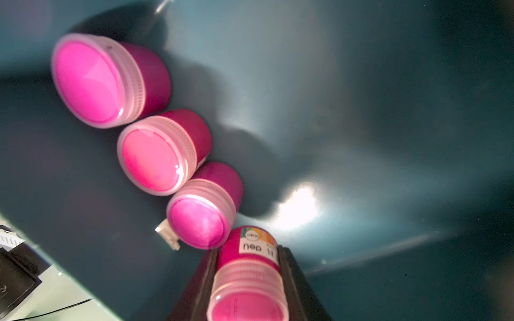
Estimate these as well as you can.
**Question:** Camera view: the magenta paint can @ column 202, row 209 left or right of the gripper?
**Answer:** Left

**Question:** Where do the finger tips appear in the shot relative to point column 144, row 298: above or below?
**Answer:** Above

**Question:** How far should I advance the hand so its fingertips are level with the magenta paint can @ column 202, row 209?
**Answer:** About 1.7 cm

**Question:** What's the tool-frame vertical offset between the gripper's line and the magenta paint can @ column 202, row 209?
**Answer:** Up 1.8 cm

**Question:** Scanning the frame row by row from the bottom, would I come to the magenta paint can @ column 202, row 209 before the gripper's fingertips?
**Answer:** No

